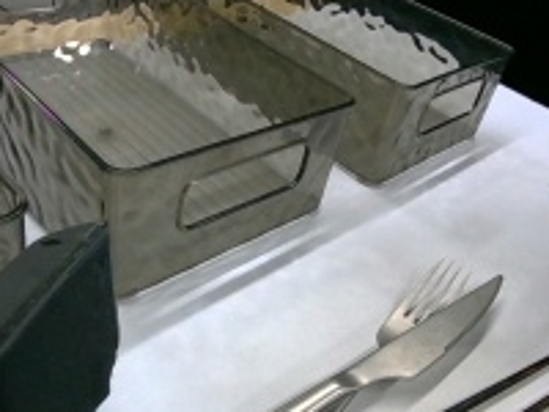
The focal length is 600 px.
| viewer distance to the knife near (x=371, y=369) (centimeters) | 26.0 |
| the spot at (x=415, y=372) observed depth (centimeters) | 26.2 |
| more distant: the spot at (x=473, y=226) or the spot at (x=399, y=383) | spot at (x=473, y=226) |
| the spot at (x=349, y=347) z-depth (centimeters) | 28.5 |
